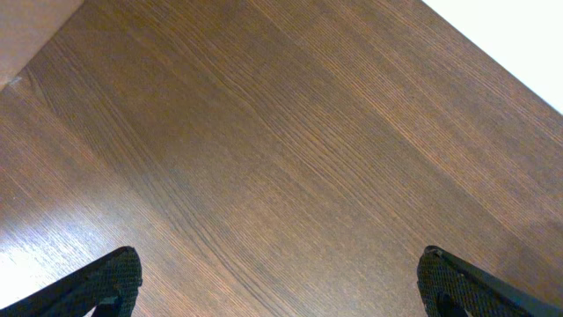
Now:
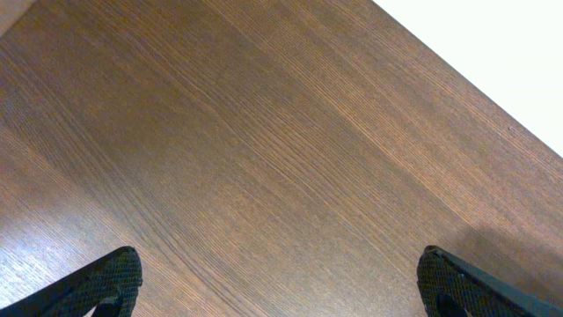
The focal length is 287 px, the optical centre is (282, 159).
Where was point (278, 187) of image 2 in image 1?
[311, 185]
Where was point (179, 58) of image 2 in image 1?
[218, 53]
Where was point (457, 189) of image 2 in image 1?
[501, 196]
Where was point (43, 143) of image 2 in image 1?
[89, 133]
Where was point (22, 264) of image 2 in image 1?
[67, 246]
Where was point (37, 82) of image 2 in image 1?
[85, 75]
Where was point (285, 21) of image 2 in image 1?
[324, 17]
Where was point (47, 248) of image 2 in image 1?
[89, 233]
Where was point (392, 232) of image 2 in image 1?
[428, 237]
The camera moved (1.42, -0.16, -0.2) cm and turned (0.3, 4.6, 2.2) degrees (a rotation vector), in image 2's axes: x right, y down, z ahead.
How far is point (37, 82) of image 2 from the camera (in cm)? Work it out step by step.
Match in image 1: (85, 75)
Lens distortion: small
Corrected for the turn = (85, 75) rotated by (-0.3, -4.6, -2.2) degrees = (46, 80)
Parallax in x = 46 - 37 = 9 px, too small to triangulate
Depth: about 35.2 cm
